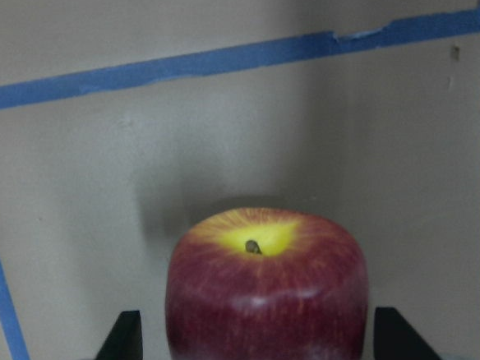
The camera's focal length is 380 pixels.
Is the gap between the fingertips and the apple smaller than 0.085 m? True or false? true
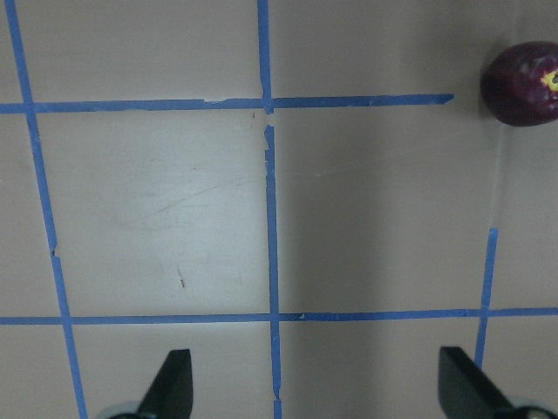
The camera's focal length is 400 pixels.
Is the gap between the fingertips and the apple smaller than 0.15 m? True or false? false
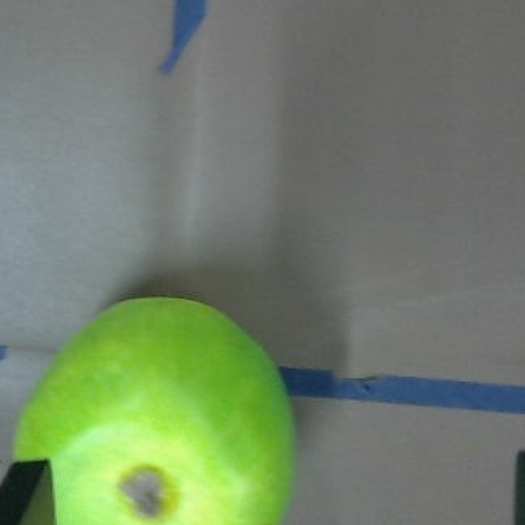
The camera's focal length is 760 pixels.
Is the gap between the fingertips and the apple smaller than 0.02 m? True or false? false
